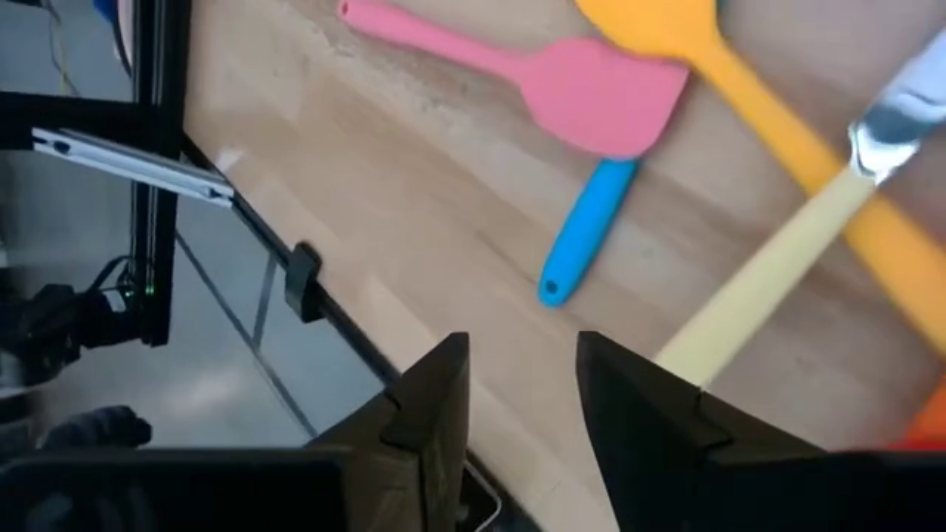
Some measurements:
After releasing the yellow handle at column 905, row 257, which way in the camera image should the wrist move to get to the cream knife handle at column 717, row 331, left or right? Left
Which sits closer to the frame's left border: the yellow handle at column 905, row 257 or the cream knife handle at column 717, row 331? The cream knife handle
